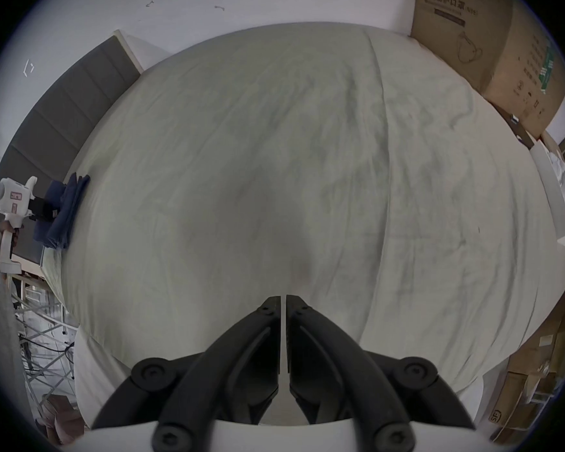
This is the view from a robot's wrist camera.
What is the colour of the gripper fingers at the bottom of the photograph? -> Black
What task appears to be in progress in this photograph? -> Making or tidying a bed
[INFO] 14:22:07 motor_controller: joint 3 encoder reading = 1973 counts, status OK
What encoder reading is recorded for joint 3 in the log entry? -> 1973 counts
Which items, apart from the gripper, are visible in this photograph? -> Sheet-covered bed, headboard, cloth, cardboard boxes, metal rack
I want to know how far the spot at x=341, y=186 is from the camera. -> About 16.5 cm.
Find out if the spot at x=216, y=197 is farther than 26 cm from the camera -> No.
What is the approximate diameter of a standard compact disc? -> A standard compact disc is approximately 12 centimetres in diameter.
